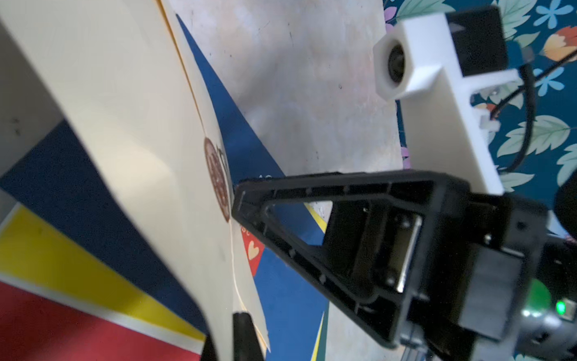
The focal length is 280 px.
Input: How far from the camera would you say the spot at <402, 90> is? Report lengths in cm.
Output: 14.4 cm
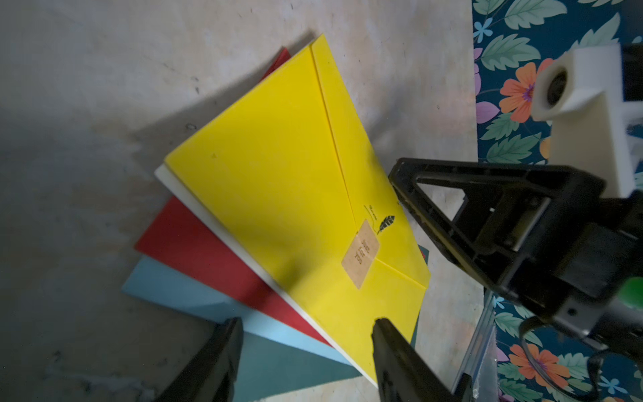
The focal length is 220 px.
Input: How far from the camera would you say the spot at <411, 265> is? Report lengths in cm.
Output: 21.0 cm
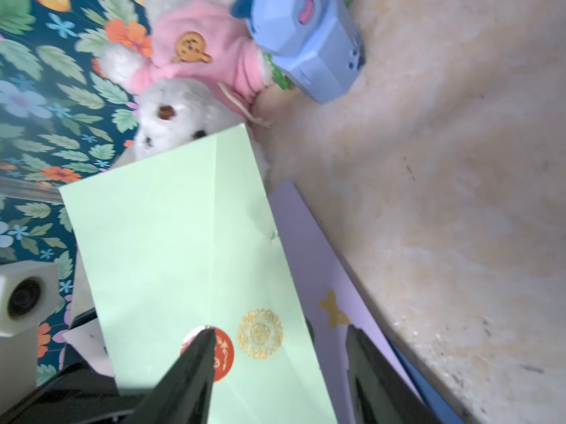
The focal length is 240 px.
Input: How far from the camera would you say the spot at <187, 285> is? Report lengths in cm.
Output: 12.6 cm
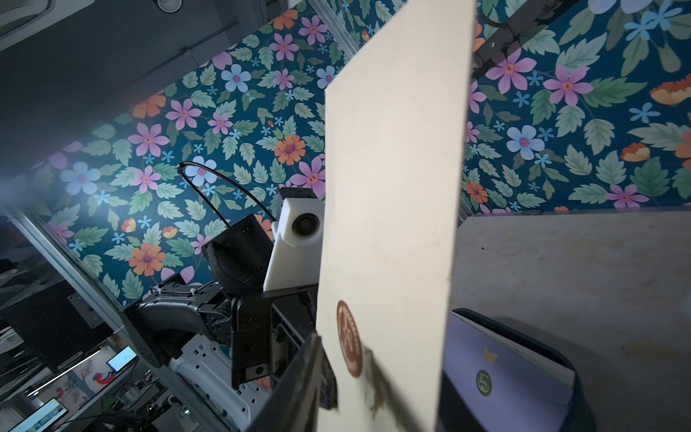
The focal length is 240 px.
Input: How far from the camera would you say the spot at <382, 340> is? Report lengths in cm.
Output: 6.9 cm
